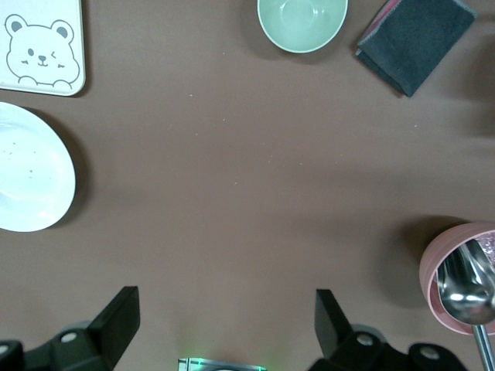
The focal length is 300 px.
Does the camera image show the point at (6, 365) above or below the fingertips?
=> Below
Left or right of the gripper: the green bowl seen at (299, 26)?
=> Right
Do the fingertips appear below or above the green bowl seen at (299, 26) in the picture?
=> Below
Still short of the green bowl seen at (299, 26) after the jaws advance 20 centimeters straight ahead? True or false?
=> True
